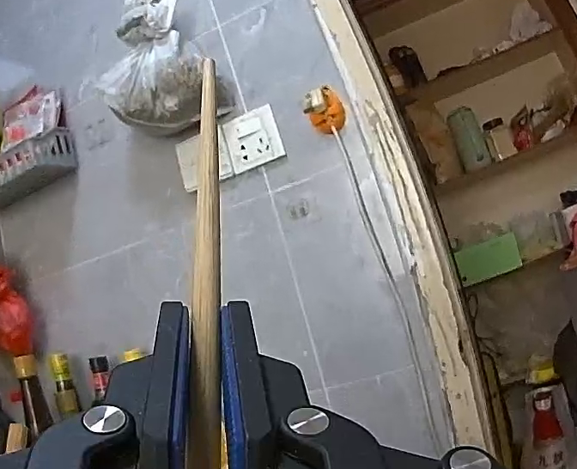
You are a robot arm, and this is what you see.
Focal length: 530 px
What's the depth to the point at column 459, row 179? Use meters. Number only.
1.92
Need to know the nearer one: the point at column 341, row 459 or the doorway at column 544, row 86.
point at column 341, row 459
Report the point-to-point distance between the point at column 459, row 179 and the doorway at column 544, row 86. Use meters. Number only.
0.54
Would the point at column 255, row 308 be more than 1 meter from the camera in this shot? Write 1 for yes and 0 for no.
0
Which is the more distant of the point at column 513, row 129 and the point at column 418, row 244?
point at column 513, row 129
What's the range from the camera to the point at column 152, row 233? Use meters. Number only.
0.84
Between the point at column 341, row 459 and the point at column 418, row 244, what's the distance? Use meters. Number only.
0.66
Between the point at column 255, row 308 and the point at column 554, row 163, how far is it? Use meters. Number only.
1.57
